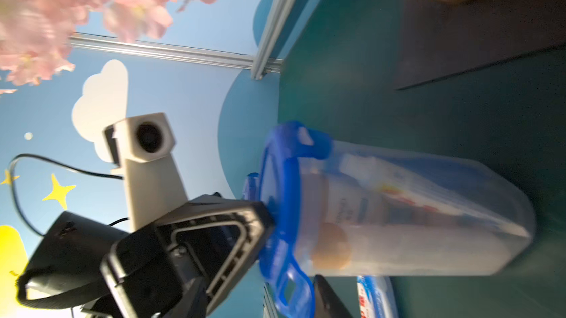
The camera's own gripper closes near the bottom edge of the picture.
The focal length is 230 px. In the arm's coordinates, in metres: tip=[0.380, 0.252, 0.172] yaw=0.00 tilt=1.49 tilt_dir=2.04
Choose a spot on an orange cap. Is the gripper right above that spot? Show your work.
Orange cap: at (333, 246)
Going straight down, the gripper lands at: (554, 305)
Offset right in the picture ~ 0.001 m
Offset up in the picture ~ 0.020 m
Picture right, in the arm's axes = (cos(yaw), sin(yaw)) = (cos(0.00), sin(0.00)) = (1.000, 0.000)
Picture up, in the arm's axes = (-sin(yaw), cos(yaw)) = (0.000, 1.000)
Move = offset right * picture right + offset up * picture up = 0.001 * (1.000, 0.000) + 0.020 * (0.000, 1.000) = (0.001, 0.020) m
New position = tip + move = (0.380, 0.252) + (0.001, 0.020) = (0.381, 0.272) m
Distance to move = sqrt(0.001**2 + 0.020**2) = 0.02002 m
Lined up (within 0.02 m)? 0.02002 >= 0.02, so no
